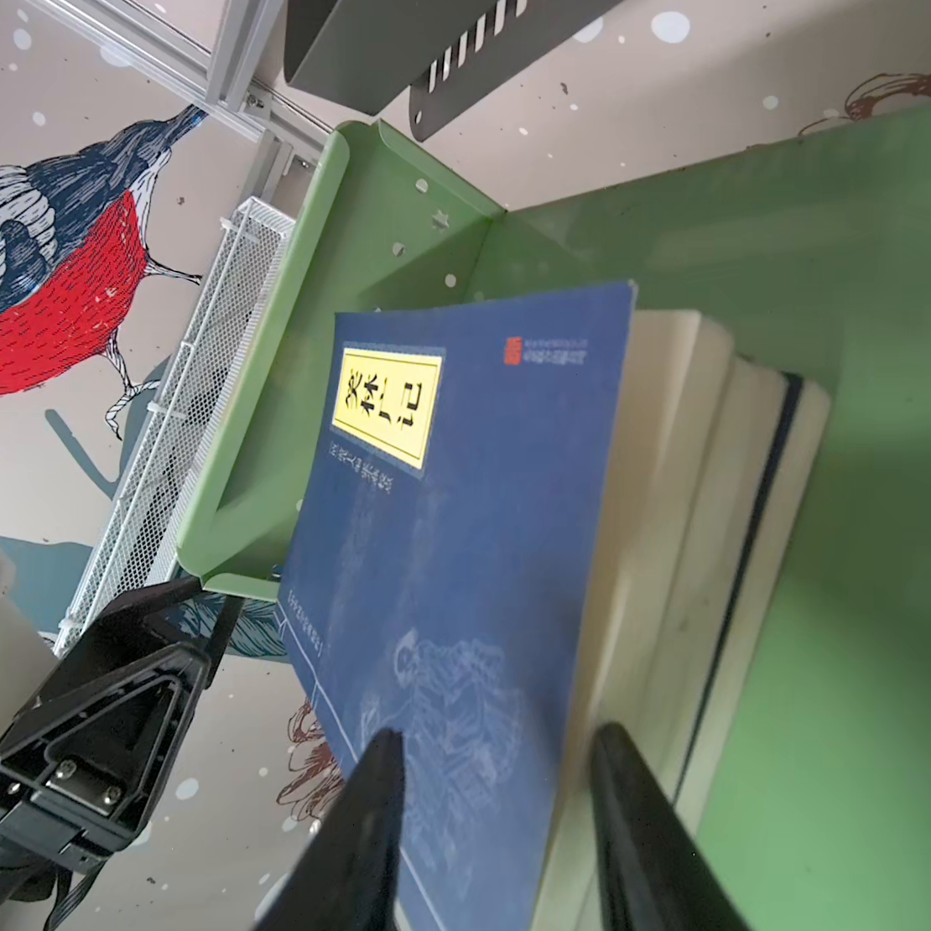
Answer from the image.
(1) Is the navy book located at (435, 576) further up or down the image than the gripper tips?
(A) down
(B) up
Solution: B
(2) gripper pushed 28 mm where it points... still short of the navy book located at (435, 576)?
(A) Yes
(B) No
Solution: A
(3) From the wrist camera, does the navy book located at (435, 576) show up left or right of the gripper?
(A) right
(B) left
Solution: B
